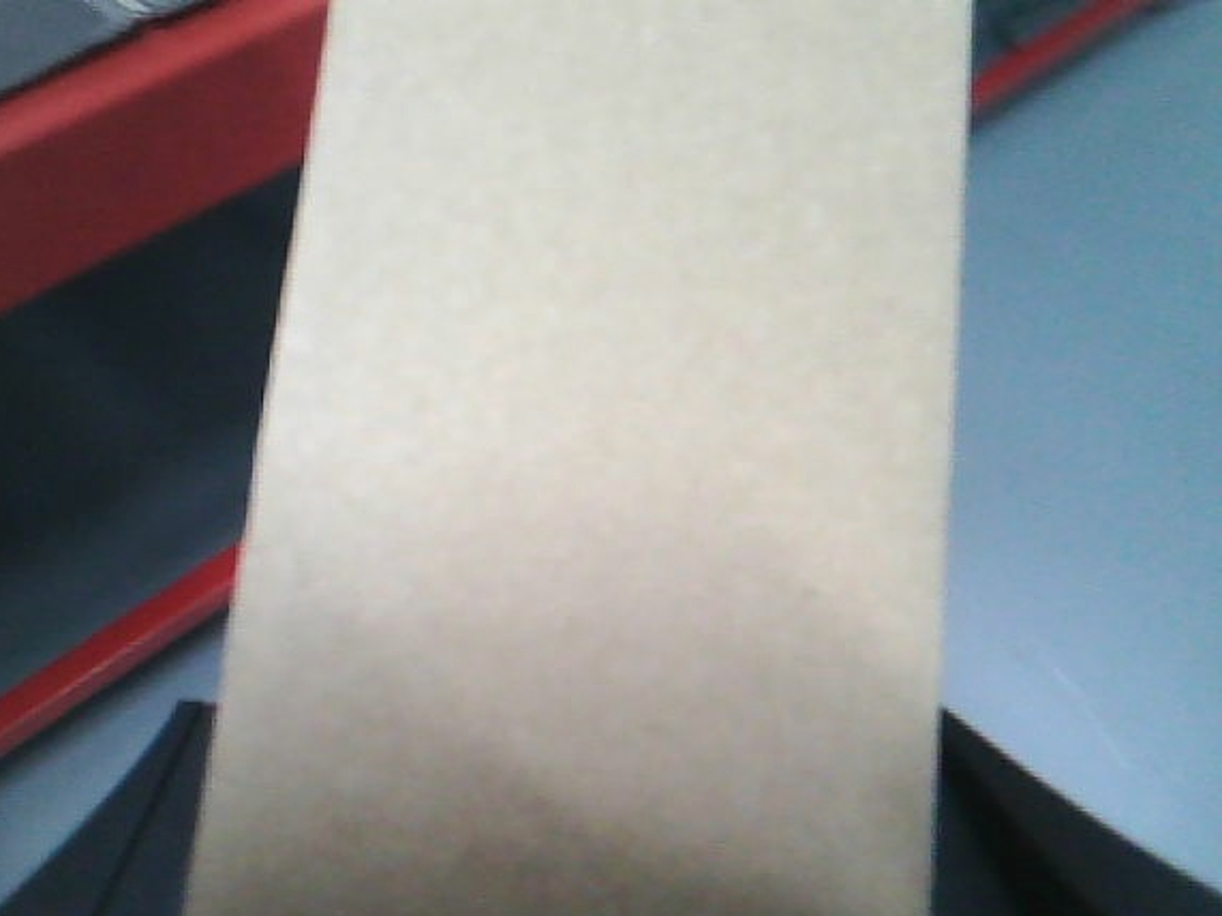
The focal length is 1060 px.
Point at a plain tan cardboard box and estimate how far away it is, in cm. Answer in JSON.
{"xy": [602, 493], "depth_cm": 8.5}
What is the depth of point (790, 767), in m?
0.081
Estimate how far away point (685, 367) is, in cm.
8.7
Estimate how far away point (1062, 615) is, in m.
1.034
